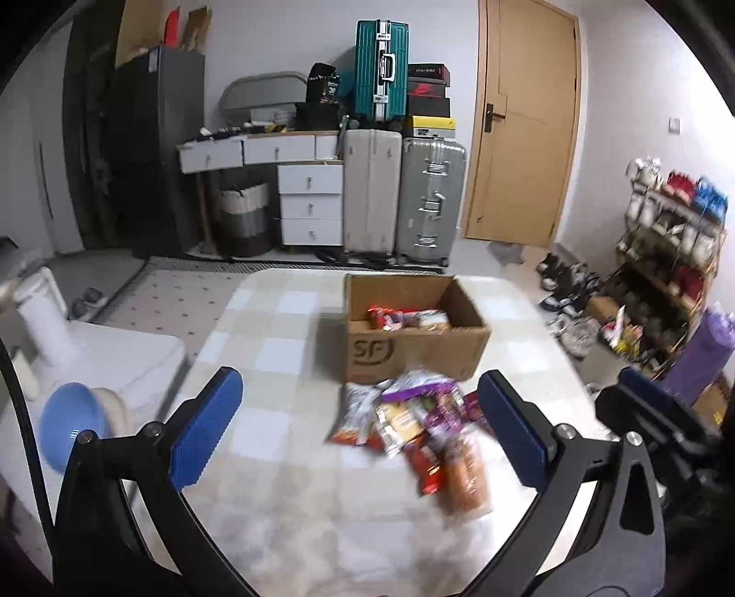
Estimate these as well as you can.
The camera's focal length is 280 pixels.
**Question:** Figure out the depth difference between the open cardboard box near x=413, y=353 and the closer orange packet near x=466, y=478
Use metres.
**Answer:** 0.14 m.

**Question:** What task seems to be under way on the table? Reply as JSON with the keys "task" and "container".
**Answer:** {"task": "moving packaged snacks between the table and a box", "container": "cardboard box"}

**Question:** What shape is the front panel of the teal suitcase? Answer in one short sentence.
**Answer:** It is an upright rectangle.

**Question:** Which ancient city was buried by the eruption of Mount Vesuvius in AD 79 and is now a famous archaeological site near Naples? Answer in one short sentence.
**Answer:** The city was Pompeii.

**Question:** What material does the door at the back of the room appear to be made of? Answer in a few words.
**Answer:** Light brown wood

**Question:** I need to know which of the wooden door near x=524, y=120 and the checked tablecloth near x=285, y=348 is farther from the camera.
**Answer:** The wooden door.

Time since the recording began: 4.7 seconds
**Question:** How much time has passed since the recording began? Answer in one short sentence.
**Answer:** 4.7 seconds have passed since the recording began.

**Question:** Does the camera see the spot at pixel x=262, y=285 at a greater distance than the spot at pixel x=267, y=60?
**Answer:** No.

